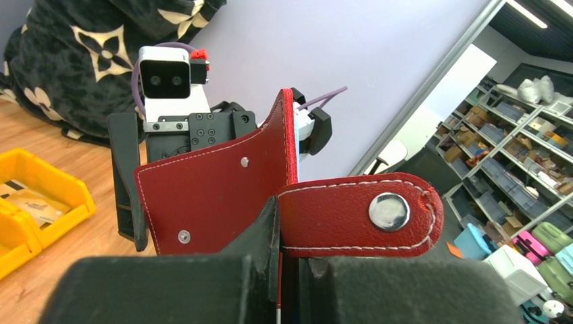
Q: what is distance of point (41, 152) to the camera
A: 66.9 cm.
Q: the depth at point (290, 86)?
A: 83.7 cm.
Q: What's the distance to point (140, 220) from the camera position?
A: 19.3 cm.
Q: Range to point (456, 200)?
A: 493.3 cm.
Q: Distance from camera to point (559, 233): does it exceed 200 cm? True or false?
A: True.
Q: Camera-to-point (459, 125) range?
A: 592.0 cm.
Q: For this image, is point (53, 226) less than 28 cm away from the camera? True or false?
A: False.
